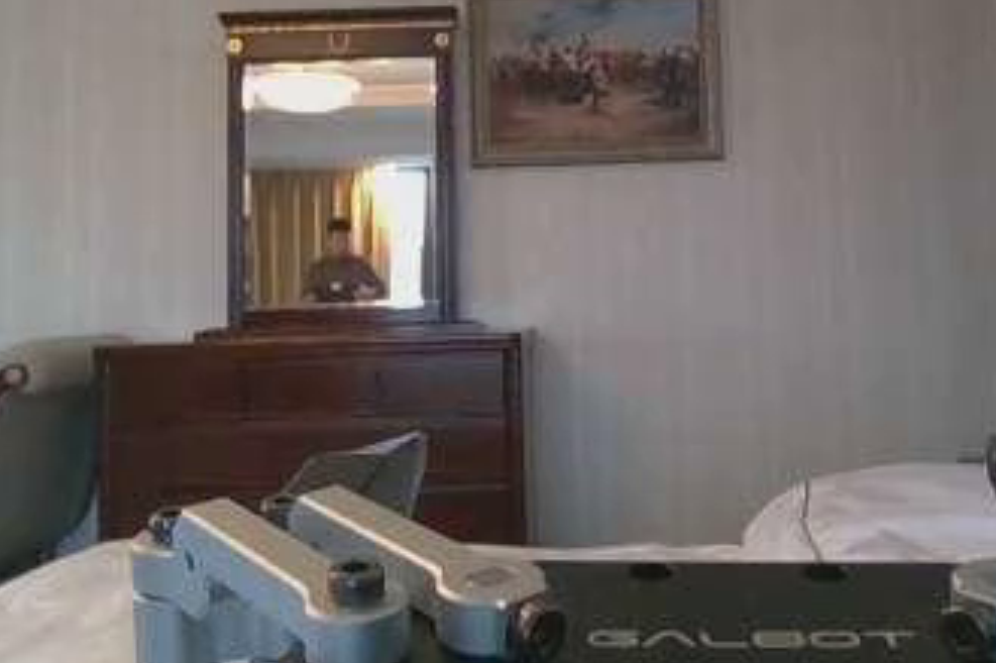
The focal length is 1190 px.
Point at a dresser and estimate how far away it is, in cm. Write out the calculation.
Pixel: (219, 413)
Edge pixels: (104, 432), (522, 432)
Size in pixels = 522 − 104 = 418 px
Physical size ≈ 112.2 cm
Depth = focal length × physical size ÷ size in pixels = 1190 × 112.2 ÷ 418 = 319.4 cm
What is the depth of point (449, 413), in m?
3.225
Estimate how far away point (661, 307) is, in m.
3.724
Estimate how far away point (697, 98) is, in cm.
378.4
